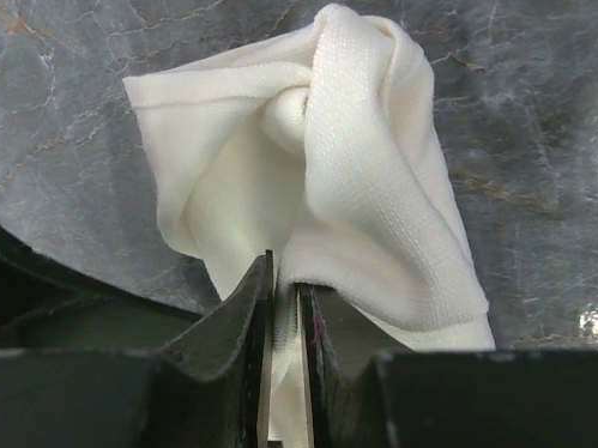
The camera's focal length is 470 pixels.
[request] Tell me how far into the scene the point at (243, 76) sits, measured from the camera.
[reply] 11.7 centimeters
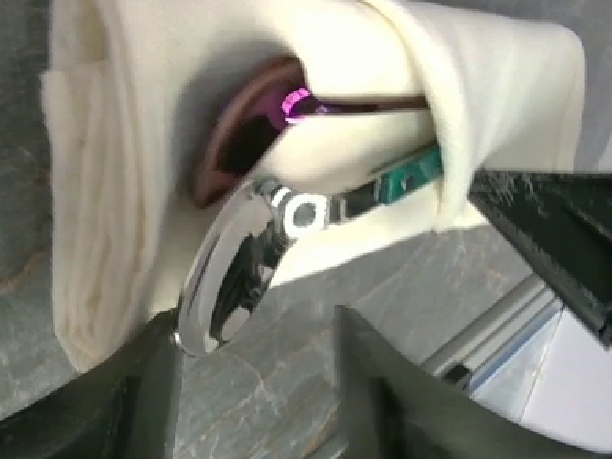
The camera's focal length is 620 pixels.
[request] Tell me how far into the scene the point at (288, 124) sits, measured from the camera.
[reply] 16.3 centimeters
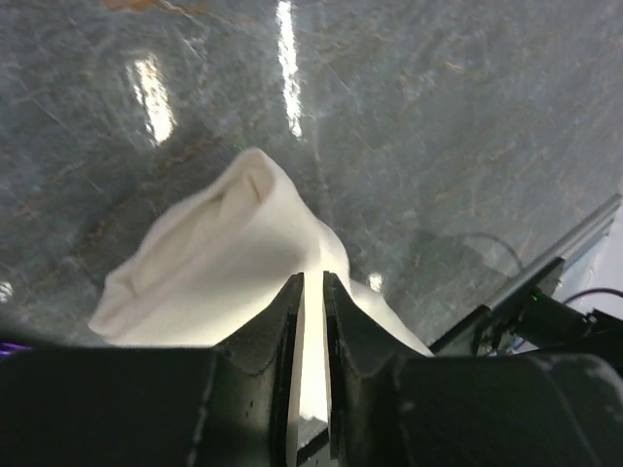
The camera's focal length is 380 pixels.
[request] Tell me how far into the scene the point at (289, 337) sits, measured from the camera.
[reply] 9.7 centimeters
